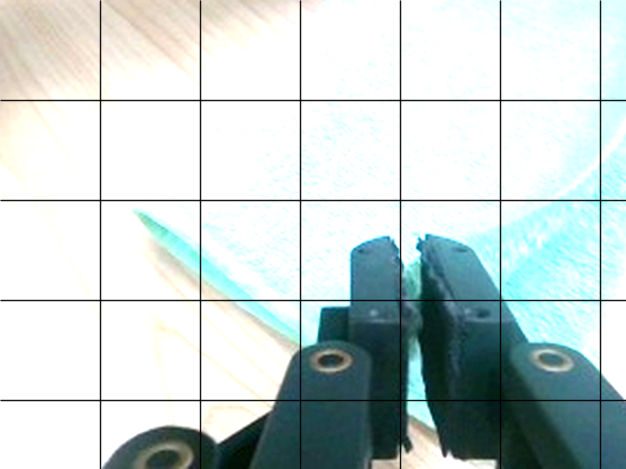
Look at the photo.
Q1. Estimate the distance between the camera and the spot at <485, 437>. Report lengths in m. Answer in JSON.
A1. {"value_m": 0.074}

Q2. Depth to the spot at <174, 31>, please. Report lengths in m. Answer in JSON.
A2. {"value_m": 0.203}

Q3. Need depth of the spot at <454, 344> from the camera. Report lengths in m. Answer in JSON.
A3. {"value_m": 0.073}

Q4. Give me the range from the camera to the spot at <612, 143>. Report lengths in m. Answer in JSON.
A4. {"value_m": 0.150}

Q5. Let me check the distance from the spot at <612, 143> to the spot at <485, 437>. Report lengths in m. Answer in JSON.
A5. {"value_m": 0.117}

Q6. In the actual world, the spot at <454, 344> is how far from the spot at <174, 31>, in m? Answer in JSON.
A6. {"value_m": 0.176}

